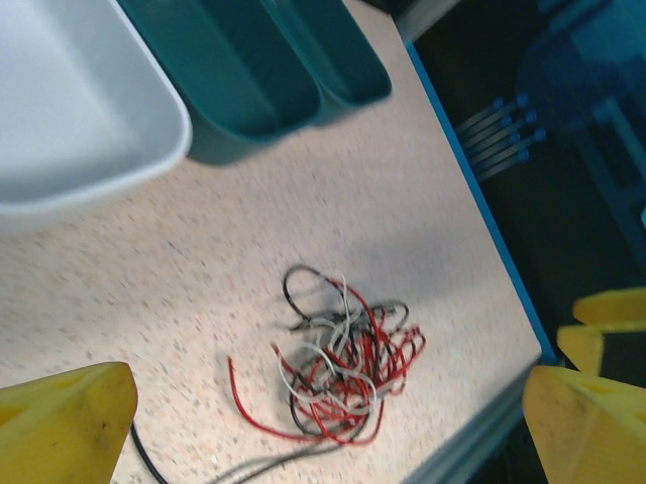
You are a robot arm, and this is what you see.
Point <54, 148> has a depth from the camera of twenty-seven centimetres.
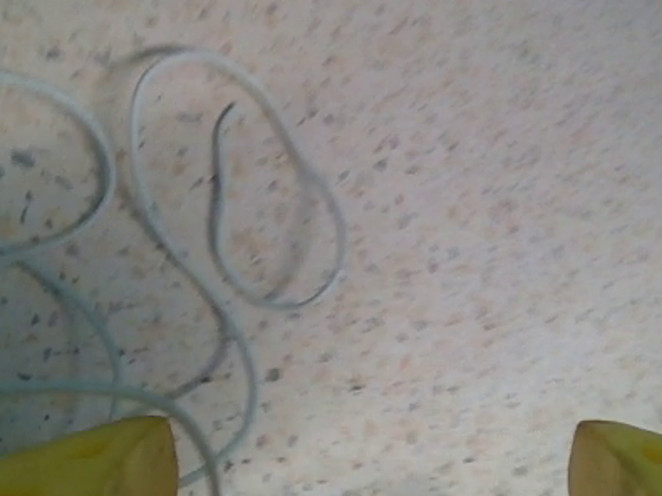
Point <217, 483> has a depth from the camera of fifteen centimetres.
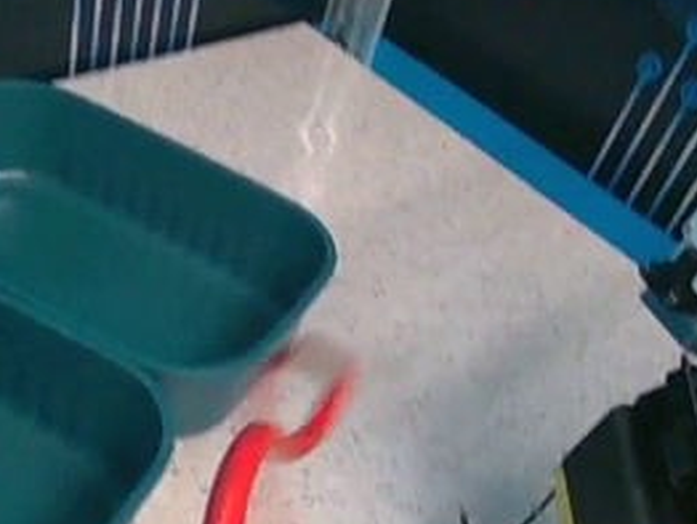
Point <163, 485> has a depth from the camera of forty-nine centimetres.
